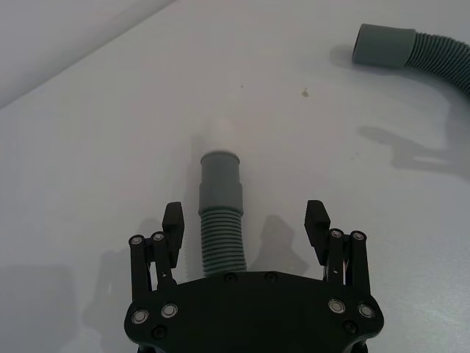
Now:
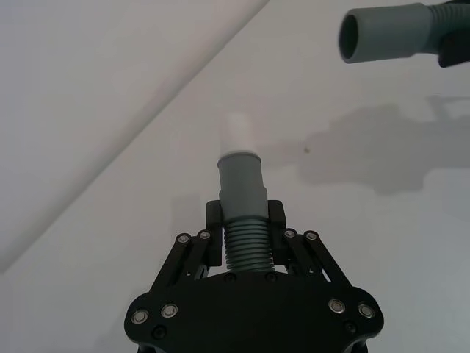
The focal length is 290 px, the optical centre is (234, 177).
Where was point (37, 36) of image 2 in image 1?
out of view
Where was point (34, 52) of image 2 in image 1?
out of view
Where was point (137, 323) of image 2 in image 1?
on the gripper
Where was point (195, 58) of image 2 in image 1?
out of view
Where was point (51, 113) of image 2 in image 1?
out of view
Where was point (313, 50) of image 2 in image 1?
out of view
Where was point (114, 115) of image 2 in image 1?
out of view
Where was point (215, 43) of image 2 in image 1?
out of view
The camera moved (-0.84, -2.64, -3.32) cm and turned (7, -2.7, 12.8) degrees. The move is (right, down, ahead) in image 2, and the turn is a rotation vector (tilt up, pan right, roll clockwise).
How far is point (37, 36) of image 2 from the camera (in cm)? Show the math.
Match in image 1: out of view, so can't triangulate
Depth by eye ≈ 18.3 cm
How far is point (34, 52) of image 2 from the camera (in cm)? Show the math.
Match in image 1: out of view, so can't triangulate
Depth by eye ≈ 18.5 cm
